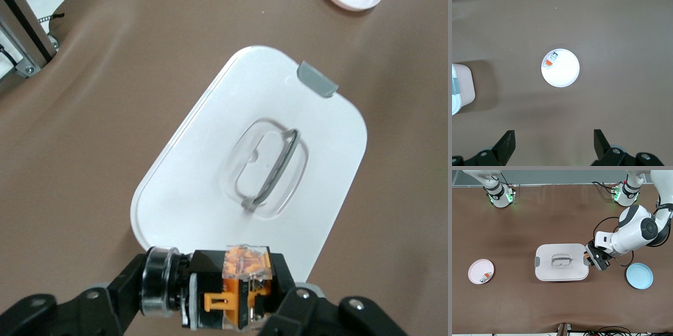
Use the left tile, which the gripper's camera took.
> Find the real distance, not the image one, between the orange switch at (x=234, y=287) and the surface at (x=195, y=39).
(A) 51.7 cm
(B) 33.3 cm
A
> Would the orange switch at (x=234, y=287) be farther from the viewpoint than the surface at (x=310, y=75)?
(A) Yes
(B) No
B
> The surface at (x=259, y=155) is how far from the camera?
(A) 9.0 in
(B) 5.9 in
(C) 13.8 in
C
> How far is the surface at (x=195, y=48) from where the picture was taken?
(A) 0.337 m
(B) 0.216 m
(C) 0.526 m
C
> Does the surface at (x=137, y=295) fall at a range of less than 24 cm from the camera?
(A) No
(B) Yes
B
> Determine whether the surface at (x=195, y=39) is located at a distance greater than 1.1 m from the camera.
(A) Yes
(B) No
B
